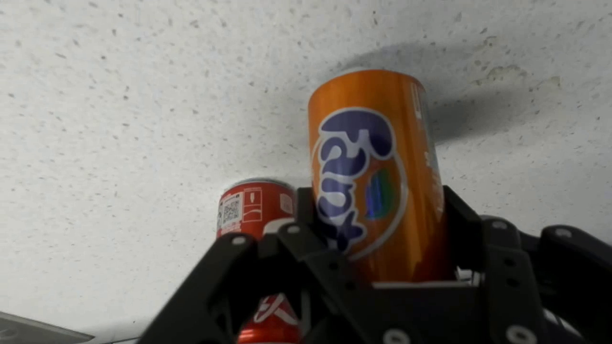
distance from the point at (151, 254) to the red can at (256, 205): 152 millimeters
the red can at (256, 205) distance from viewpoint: 223 millimeters
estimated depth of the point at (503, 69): 179 millimeters
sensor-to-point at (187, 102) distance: 179 millimeters
